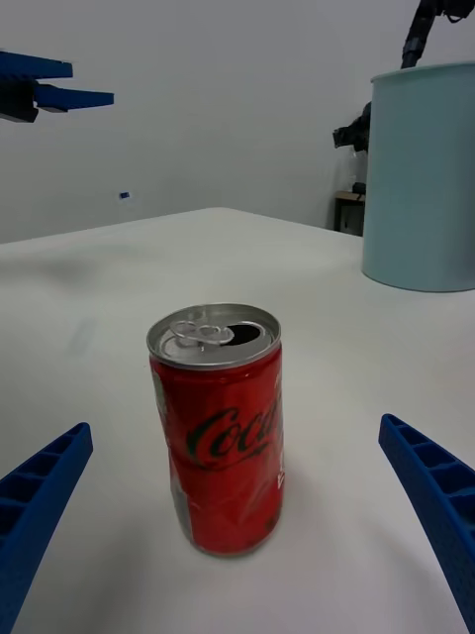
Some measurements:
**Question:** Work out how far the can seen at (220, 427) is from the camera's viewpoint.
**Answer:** In this image, the depth of the can seen at (220, 427) is roughly 13.9 centimeters.

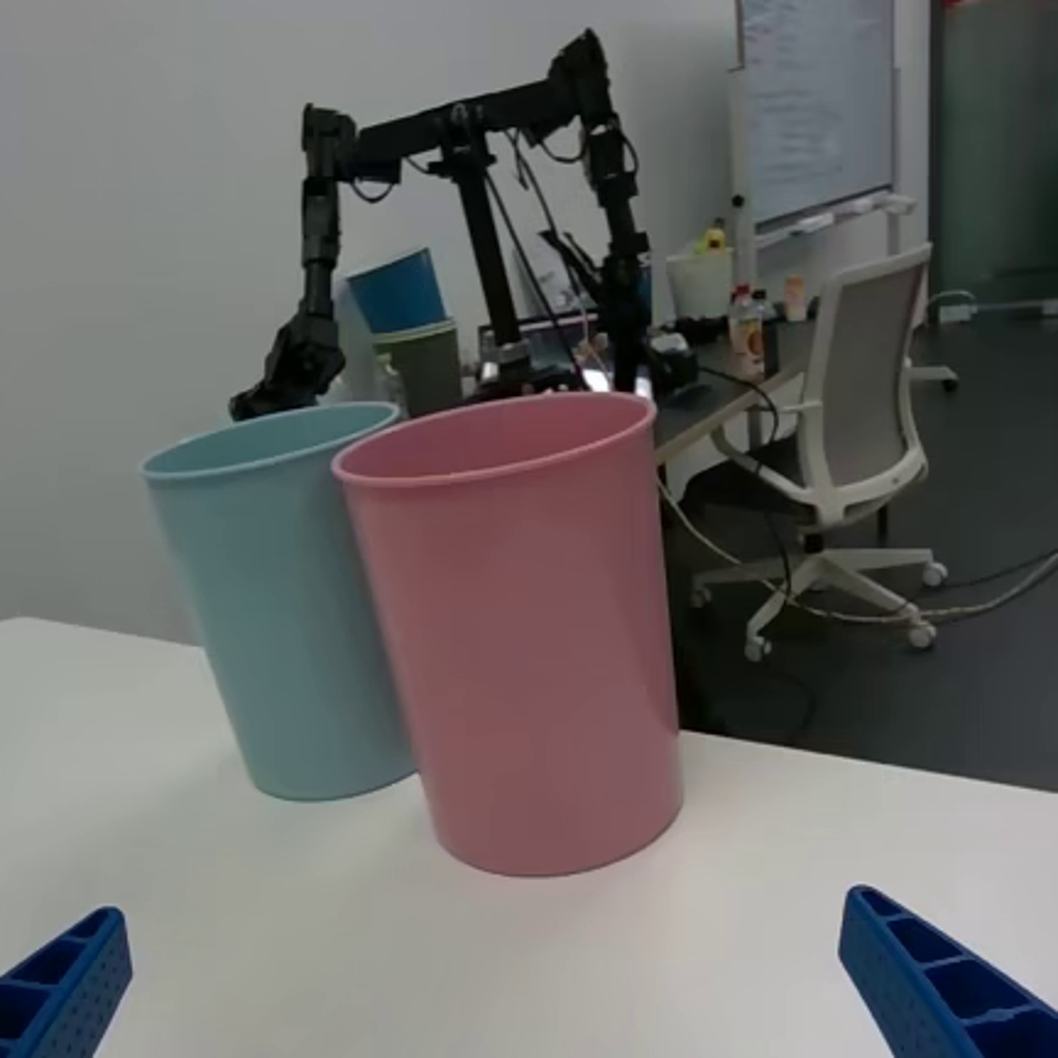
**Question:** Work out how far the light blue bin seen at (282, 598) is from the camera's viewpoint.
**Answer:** In this image, the depth of the light blue bin seen at (282, 598) is roughly 55.9 centimeters.

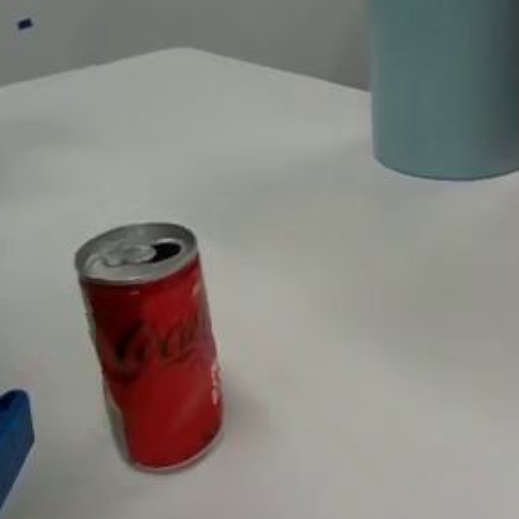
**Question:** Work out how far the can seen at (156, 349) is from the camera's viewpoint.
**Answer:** In this image, the depth of the can seen at (156, 349) is roughly 29.4 centimeters.

